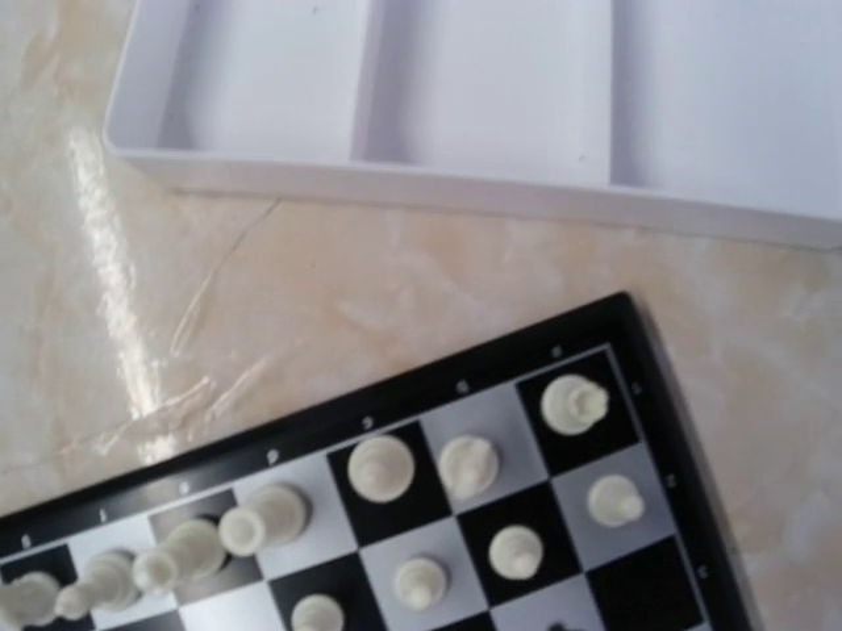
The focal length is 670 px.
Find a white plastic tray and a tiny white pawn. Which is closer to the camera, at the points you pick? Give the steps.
White plastic tray: pixel (688, 115), depth ≈ 23.4 cm
Tiny white pawn: pixel (615, 502), depth ≈ 19.0 cm
Comparison: 19.0 < 23.4
Closer to the camera: tiny white pawn
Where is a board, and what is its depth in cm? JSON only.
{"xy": [655, 572], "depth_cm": 19.7}
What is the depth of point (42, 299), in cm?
23.5
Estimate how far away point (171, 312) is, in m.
0.23
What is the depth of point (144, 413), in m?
0.23
